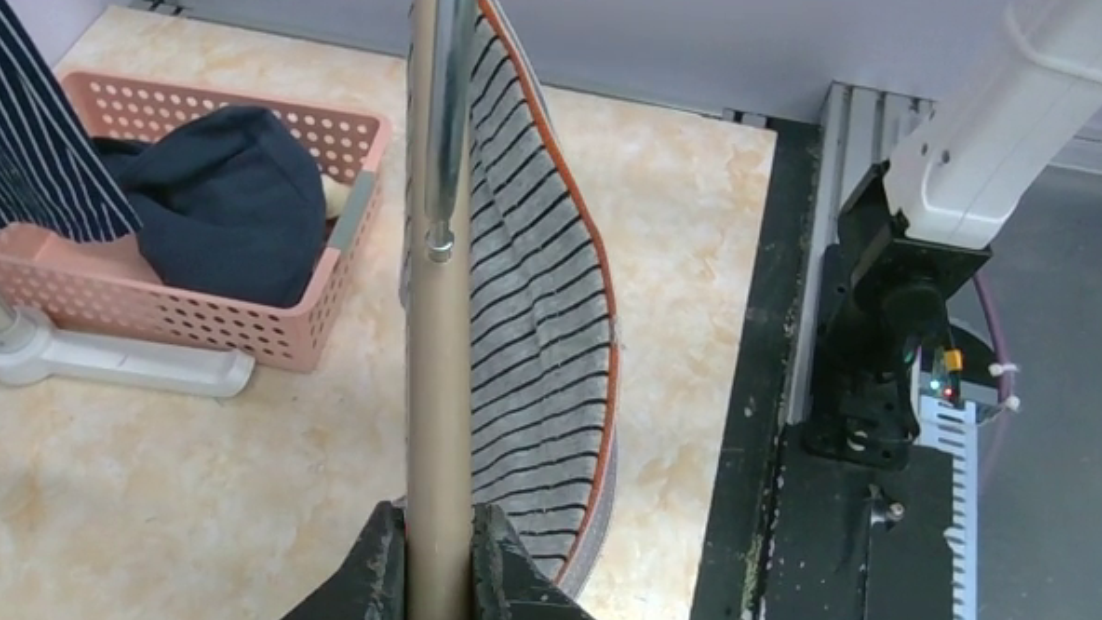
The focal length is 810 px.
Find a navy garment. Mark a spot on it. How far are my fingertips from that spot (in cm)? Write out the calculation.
Where the fingertips would meet: pixel (443, 527), depth ≈ 14.9 cm
Navy garment: pixel (226, 202), depth ≈ 59.7 cm
Ahead = object depth − fingertip depth = 59.7 − 14.9 = 44.8 cm
Right of the fingertips ≈ -16.1 cm
Down from the fingertips ≈ -18.3 cm
Distance = √(ahead² + right² + down²) = √(44.8² + (-16.1)² + (-18.3)²) = 51.0 cm
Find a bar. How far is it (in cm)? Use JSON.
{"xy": [438, 349], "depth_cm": 12.9}
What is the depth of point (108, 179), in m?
0.354
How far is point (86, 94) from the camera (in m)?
0.682
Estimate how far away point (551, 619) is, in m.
0.093
